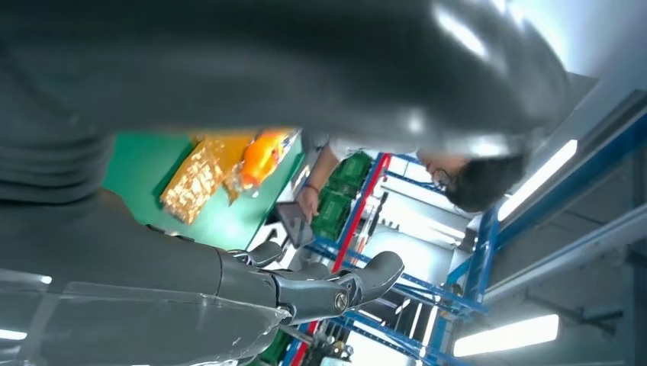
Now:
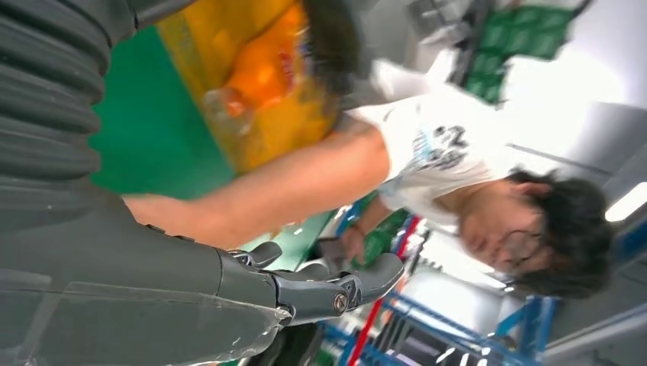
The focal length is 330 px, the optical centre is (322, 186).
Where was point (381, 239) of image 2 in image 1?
[341, 203]
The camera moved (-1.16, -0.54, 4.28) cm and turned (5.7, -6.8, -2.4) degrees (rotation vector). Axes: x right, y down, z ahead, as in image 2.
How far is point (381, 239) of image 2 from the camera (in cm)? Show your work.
Same point in image 1: (341, 203)
Lens distortion: small
With the camera's turn undone = (341, 203) rotated by (-5.7, 6.8, 2.4) degrees = (380, 238)
Parallax in x = 380 - 381 = -1 px, too small to triangulate
Depth ≈ 281.4 cm
